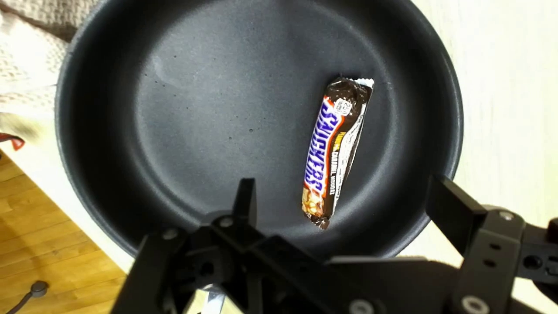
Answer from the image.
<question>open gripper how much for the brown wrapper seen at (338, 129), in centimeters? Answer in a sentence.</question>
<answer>The brown wrapper seen at (338, 129) has a width of 3.9 centimeters.</answer>
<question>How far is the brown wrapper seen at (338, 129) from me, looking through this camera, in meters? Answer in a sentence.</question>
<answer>The distance from the camera to the brown wrapper seen at (338, 129) is 0.244 meters.</answer>
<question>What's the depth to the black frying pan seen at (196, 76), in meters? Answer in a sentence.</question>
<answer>In this image, the depth of the black frying pan seen at (196, 76) is roughly 0.254 meters.</answer>
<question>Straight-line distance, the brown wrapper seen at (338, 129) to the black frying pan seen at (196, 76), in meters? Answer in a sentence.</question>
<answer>The estimated distance from the black frying pan seen at (196, 76) to the brown wrapper seen at (338, 129) is 0.119 meters.</answer>
